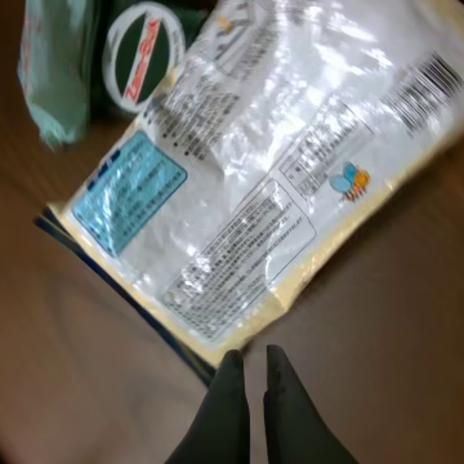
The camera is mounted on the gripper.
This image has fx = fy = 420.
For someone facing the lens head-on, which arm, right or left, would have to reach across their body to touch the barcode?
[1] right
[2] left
1
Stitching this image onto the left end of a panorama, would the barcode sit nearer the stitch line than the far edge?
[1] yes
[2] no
1
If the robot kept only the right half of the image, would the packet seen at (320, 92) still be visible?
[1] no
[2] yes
2
